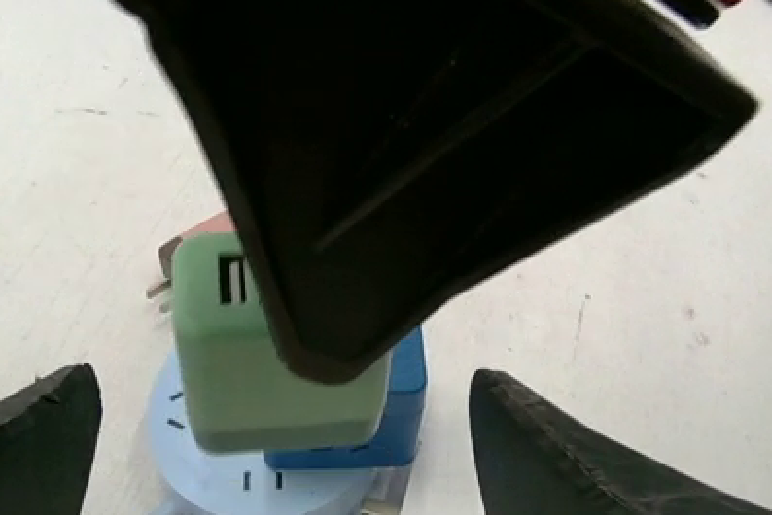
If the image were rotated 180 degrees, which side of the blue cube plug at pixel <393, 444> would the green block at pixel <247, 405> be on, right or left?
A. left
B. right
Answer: B
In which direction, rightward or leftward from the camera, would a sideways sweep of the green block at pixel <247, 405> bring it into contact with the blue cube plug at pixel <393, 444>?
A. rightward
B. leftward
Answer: A
